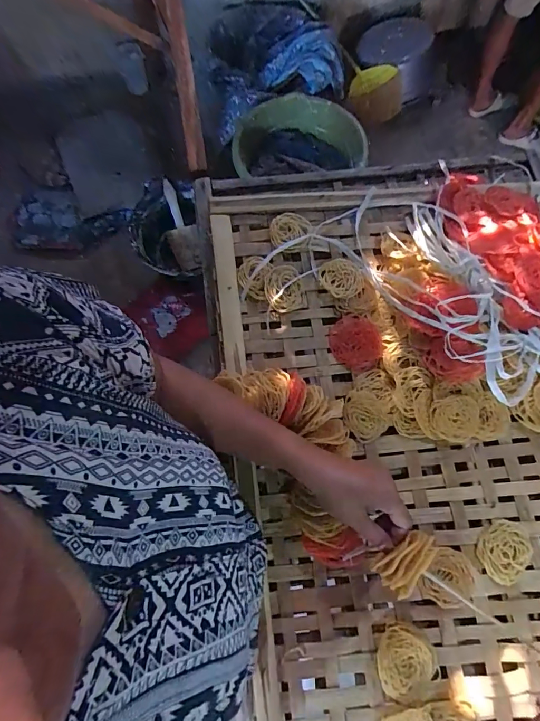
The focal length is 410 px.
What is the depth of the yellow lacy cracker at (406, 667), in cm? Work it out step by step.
Edge pixels: (403, 622), (403, 703)
Actual size ≈ 9.1 cm
Size in pixels = 703 - 622 = 81 px
Depth = focal length × actual size / size in pixels = 410 × 9.1 / 81 = 46.1 cm
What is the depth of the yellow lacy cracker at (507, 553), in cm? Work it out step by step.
Edge pixels: (504, 520), (504, 587)
Actual size ≈ 8.3 cm
Size in pixels = 587 - 520 = 67 px
Depth = focal length × actual size / size in pixels = 410 × 8.3 / 67 = 50.8 cm
